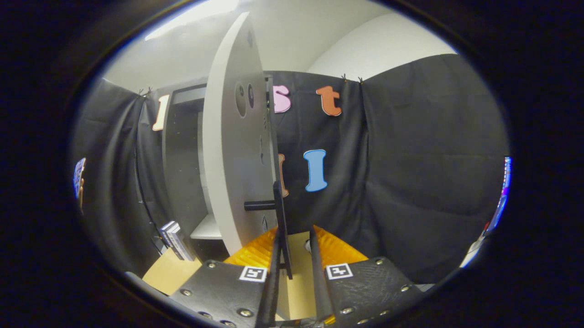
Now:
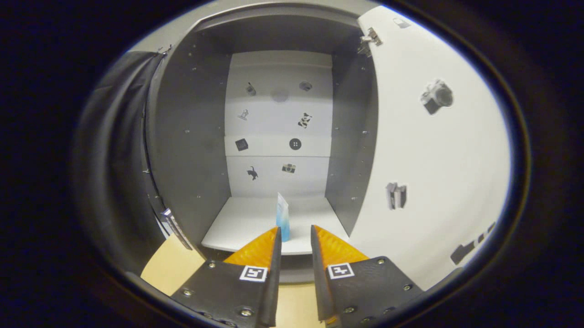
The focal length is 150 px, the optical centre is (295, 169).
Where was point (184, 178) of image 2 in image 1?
[180, 195]
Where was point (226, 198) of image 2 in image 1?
[205, 215]
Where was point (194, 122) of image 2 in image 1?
[182, 166]
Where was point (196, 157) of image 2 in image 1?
[185, 185]
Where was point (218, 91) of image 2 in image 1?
[192, 145]
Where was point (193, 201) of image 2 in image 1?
[184, 209]
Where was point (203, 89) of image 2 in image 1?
[184, 146]
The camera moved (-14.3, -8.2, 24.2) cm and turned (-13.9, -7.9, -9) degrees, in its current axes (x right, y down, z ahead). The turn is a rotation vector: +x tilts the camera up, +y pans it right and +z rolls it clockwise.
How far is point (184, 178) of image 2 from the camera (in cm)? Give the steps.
Match in image 1: (180, 195)
Lens distortion: too large to triangulate
Estimated depth: about 23.1 cm
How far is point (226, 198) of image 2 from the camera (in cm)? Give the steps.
Match in image 1: (205, 215)
Lens distortion: too large to triangulate
Estimated depth: about 45.2 cm
